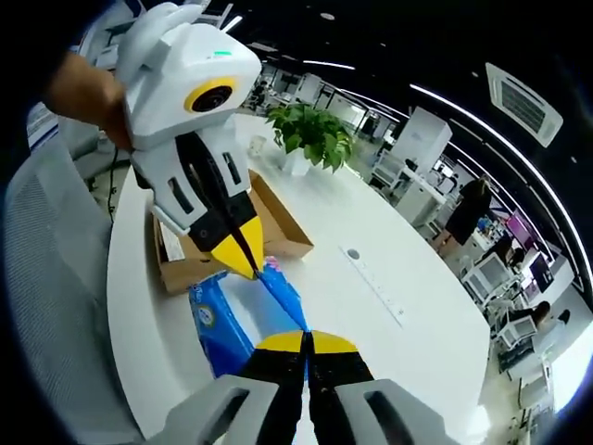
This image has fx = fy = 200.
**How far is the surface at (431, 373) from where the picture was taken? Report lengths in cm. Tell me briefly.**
The camera sees the surface at (431, 373) at a depth of 32.8 cm.

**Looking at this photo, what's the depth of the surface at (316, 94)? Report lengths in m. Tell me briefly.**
The surface at (316, 94) lies at roughly 5.101 m from the camera.

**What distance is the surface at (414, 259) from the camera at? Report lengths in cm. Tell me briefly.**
From where the picture was taken, the surface at (414, 259) is about 69.5 cm away.

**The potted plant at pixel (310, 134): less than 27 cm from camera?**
no

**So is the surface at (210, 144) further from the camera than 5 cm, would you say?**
yes

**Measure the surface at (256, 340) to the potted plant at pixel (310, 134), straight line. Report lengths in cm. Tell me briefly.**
The surface at (256, 340) and the potted plant at pixel (310, 134) are 67.9 cm apart.

